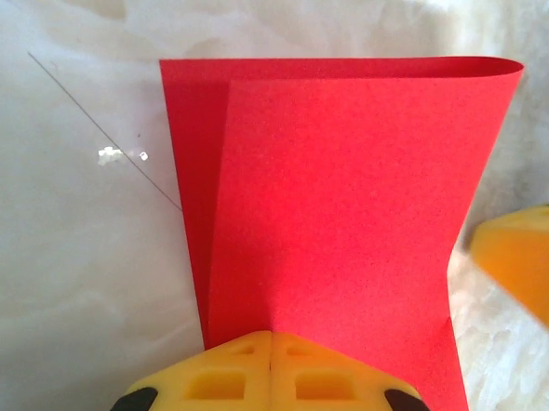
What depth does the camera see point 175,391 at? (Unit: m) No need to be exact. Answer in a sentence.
The image puts point 175,391 at a depth of 0.06 meters.
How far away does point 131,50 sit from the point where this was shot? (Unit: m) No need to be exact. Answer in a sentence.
Seen from the camera, point 131,50 lies at a depth of 0.06 meters.
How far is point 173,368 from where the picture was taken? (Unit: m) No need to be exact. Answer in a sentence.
The camera is separated from point 173,368 by 0.07 meters.
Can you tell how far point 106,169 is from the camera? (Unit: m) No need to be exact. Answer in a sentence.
Point 106,169 has a depth from the camera of 0.06 meters.
